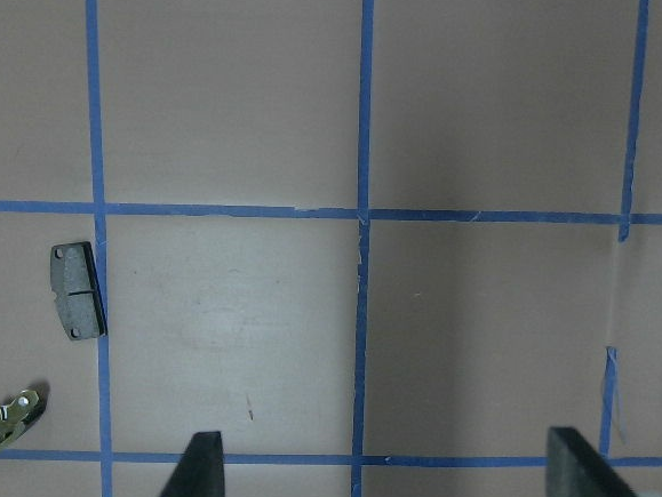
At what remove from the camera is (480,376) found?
50.3 cm

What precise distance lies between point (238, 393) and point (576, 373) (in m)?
0.324

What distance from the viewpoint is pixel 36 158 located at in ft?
1.573

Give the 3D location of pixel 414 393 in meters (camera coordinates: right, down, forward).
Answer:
(0.080, 0.139, 0.505)

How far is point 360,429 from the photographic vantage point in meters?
0.510

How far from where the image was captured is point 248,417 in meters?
0.508

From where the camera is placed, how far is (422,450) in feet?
1.681

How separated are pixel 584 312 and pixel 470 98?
22.7 cm

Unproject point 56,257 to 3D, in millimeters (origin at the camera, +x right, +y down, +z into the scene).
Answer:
(-248, 8, 484)

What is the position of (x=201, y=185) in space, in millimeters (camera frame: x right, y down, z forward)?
(-117, -57, 482)

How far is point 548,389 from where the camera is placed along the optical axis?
0.505 meters

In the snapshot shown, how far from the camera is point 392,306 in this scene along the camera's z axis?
495 millimetres

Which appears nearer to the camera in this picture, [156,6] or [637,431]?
[156,6]

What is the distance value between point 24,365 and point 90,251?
128 mm

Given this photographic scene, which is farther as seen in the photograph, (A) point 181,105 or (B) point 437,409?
(B) point 437,409

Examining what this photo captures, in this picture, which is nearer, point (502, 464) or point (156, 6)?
point (156, 6)

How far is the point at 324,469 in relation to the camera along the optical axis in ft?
1.688

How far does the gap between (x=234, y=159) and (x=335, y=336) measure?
0.616ft

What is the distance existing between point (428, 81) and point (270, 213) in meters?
0.184

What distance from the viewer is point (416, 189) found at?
482 millimetres

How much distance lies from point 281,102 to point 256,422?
0.985 ft
